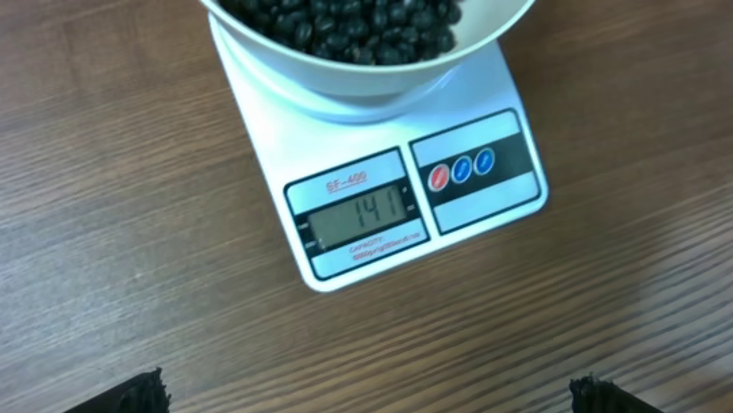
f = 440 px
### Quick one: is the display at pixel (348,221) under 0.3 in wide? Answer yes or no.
No

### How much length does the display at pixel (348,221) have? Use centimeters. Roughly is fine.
5 cm

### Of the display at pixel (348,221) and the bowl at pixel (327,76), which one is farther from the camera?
The display

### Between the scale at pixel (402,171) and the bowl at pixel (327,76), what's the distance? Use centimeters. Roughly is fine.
8 cm

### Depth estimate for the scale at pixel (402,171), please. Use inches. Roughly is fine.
10 in

